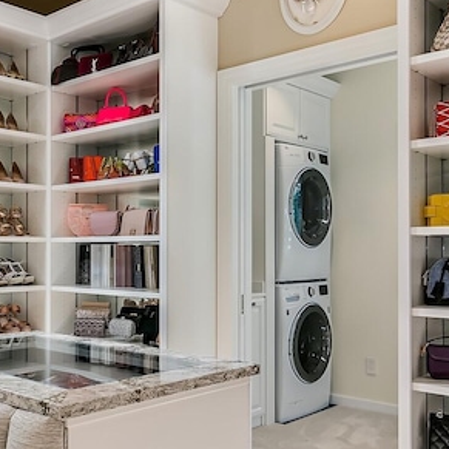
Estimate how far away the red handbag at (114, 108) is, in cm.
365.8
